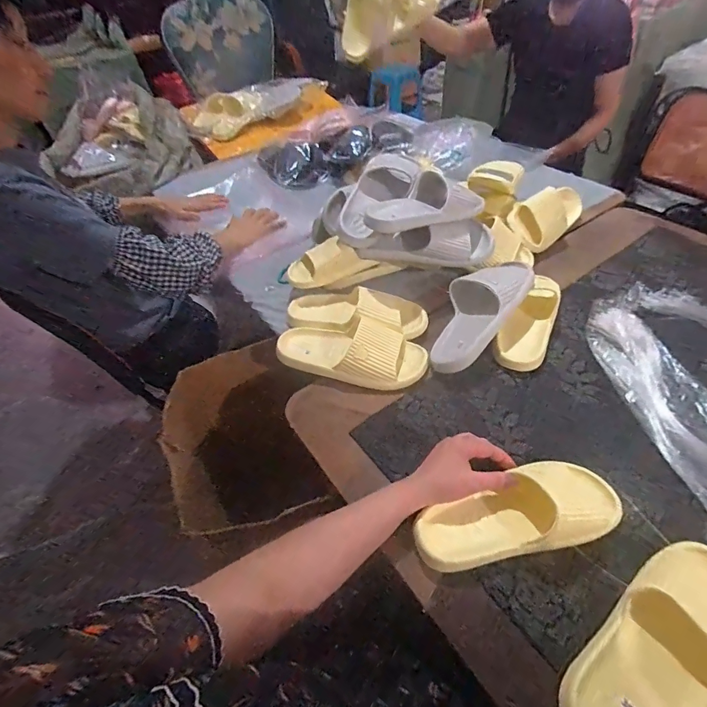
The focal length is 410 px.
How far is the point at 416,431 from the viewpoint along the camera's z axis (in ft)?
1.98

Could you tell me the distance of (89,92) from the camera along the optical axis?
1.30 m

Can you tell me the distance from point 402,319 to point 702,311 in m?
0.53

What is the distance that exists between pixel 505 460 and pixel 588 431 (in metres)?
0.17

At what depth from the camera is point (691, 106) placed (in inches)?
74.53

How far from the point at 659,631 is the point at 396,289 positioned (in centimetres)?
63.4

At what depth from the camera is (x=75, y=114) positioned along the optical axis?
4.288ft

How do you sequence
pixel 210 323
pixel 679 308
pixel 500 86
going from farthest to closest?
pixel 500 86 → pixel 210 323 → pixel 679 308

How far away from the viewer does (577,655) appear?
40.7 cm

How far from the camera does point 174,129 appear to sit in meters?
1.29

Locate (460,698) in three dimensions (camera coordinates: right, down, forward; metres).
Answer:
(0.110, 0.354, 0.417)

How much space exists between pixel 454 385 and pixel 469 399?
32 millimetres

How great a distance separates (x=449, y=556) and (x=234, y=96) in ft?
4.83

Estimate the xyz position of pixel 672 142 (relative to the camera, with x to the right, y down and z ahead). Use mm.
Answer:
(1583, -1045, 2013)

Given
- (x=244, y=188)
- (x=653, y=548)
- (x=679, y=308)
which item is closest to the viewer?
(x=653, y=548)

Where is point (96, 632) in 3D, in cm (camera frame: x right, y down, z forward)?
(-15.0, 16.3, 23.7)

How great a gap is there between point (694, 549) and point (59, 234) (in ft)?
3.45

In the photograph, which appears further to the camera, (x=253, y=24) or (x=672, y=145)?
(x=672, y=145)

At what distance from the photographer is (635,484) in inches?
20.95

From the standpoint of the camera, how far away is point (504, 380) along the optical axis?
2.151ft

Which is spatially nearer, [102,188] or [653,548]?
[653,548]

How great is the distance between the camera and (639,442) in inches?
22.34

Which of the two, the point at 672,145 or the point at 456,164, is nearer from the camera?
the point at 456,164
